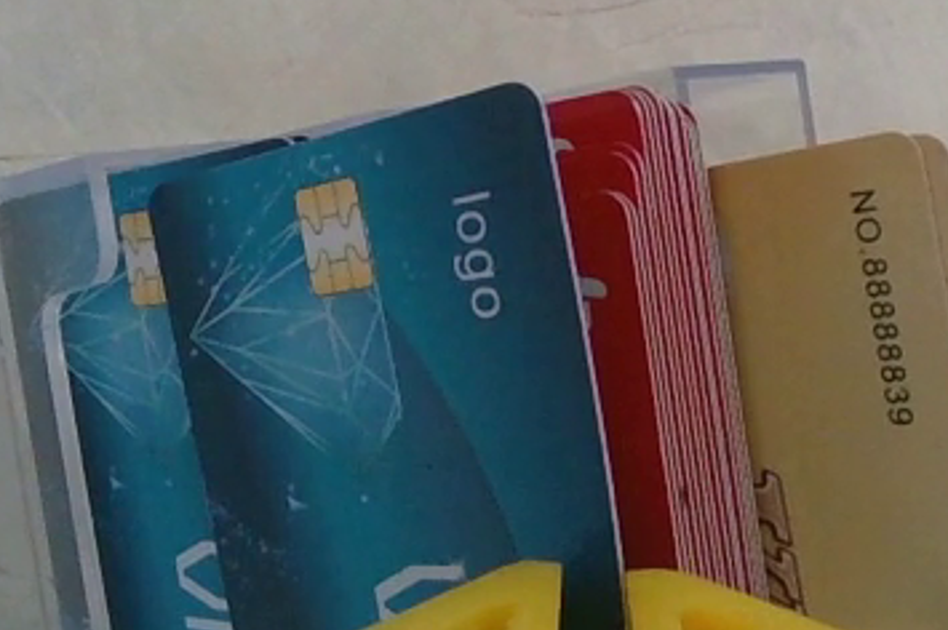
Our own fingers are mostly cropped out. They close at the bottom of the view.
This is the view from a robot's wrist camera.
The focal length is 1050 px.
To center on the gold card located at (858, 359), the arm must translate right.
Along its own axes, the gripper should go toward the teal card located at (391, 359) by 0.019 m left and 0.018 m up.
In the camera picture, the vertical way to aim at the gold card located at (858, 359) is up.
